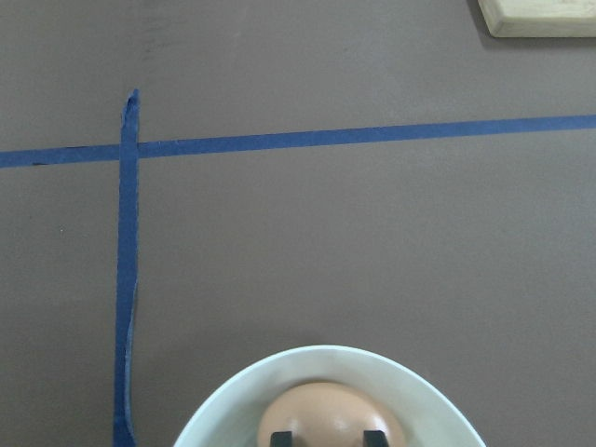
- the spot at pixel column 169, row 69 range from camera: 26 cm
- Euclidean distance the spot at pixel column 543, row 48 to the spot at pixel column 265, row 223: 23 cm
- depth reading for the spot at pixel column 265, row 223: 23 cm
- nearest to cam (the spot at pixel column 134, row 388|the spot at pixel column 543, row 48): the spot at pixel column 134, row 388
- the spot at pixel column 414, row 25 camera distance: 29 cm
